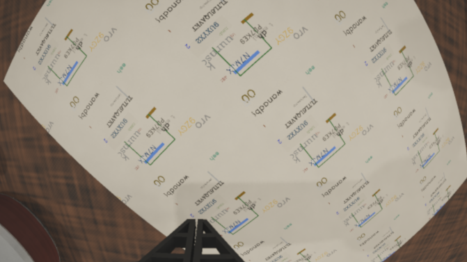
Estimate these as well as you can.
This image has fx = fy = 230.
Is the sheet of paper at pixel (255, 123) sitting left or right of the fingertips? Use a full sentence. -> Compared with the jaws, the sheet of paper is off to the right.
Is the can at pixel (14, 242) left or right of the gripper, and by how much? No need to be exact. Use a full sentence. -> The side offset from the fingertips to the can at pixel (14, 242) works out to 12 cm left.
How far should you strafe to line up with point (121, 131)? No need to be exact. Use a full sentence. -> The left-right offset of point (121, 131) with respect to the end effector is 4 cm left.
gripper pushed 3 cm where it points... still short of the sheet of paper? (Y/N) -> N
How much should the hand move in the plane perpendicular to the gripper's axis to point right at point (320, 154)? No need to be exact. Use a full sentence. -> The end effector points straight at point (320, 154) after shifting 6 cm right and 3 cm up.
